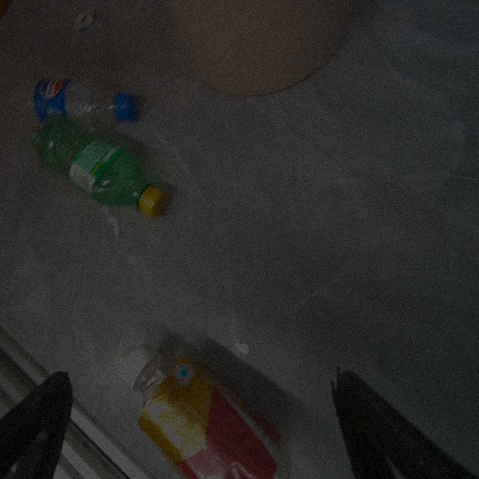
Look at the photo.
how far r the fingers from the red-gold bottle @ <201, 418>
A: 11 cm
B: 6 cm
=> A
